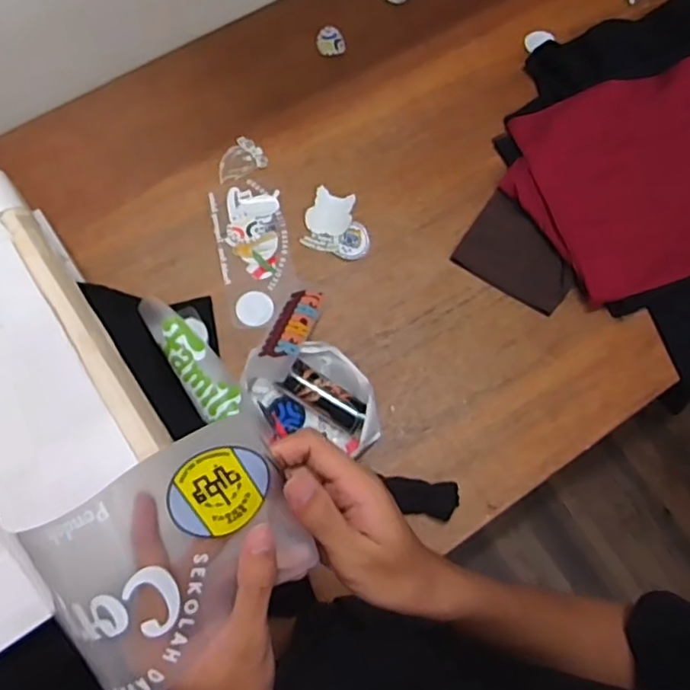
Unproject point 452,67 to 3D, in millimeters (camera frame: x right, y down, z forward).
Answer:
(182, -469, 1033)

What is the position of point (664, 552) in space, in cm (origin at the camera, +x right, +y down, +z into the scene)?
(83.7, 54.4, 160.1)

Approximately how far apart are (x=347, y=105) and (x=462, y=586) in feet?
2.698

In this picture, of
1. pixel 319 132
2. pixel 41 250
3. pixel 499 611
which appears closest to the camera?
pixel 499 611

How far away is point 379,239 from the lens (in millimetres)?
936

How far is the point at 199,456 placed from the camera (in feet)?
0.991

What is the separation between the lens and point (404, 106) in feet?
3.317

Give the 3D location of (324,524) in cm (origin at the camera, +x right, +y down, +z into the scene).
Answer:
(-1.1, 9.4, 32.1)

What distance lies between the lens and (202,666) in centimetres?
32.4

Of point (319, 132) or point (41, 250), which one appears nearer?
point (41, 250)

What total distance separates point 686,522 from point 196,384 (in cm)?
145.7

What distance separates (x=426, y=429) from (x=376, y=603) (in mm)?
524

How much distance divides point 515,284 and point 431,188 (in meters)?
0.205

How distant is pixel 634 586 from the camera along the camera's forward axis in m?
1.565

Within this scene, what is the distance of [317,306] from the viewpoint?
2.884 feet

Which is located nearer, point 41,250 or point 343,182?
point 41,250

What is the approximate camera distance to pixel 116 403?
2.223 feet

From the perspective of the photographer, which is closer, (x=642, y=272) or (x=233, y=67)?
(x=642, y=272)

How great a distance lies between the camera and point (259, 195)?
950 millimetres

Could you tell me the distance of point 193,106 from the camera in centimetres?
99.7

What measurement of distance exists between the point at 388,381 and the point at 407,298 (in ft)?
0.427

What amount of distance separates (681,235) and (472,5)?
0.539 m

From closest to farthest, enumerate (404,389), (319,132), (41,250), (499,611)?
(499,611) < (41,250) < (404,389) < (319,132)
